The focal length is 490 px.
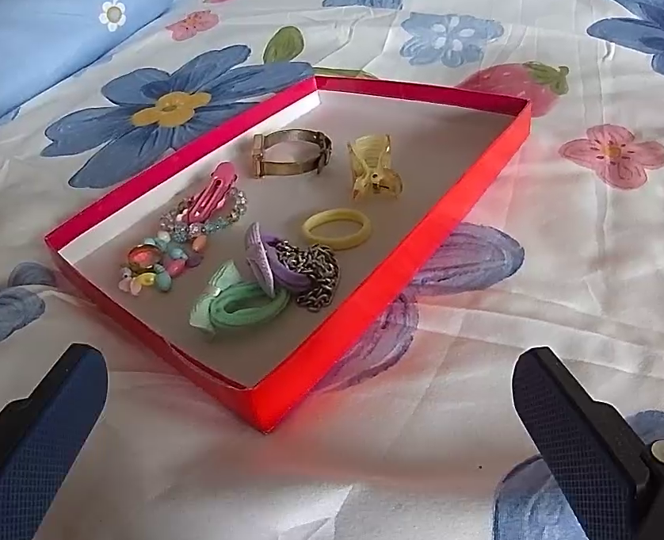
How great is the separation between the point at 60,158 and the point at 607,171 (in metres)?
0.466

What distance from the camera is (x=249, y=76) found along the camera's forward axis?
1.583ft

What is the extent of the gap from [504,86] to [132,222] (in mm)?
331

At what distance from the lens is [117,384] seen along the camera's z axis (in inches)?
7.37

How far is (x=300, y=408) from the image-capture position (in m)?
0.182

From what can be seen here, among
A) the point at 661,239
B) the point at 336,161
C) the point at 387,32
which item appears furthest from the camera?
the point at 387,32

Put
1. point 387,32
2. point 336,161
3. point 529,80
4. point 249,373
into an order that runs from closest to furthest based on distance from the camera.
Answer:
point 249,373, point 336,161, point 529,80, point 387,32

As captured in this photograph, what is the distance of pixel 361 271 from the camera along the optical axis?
24.6cm

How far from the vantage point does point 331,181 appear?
12.62 inches

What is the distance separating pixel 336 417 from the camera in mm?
175

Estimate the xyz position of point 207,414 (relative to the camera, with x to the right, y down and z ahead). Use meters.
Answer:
(-0.047, 0.057, 0.178)

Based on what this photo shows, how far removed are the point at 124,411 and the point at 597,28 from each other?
56.6 cm

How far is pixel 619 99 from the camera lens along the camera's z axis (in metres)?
0.336

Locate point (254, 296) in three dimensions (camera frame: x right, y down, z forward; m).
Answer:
(-0.037, 0.013, 0.230)

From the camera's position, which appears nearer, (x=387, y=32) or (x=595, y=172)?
(x=595, y=172)

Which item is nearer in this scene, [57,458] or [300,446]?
[57,458]

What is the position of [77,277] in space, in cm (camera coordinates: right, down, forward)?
(-14.2, 0.8, 24.7)

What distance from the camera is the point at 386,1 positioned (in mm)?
532

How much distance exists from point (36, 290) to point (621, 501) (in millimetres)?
282

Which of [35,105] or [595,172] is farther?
[35,105]

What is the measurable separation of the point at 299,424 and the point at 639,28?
1.796ft

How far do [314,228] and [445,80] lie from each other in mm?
251

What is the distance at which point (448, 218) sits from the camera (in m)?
0.247
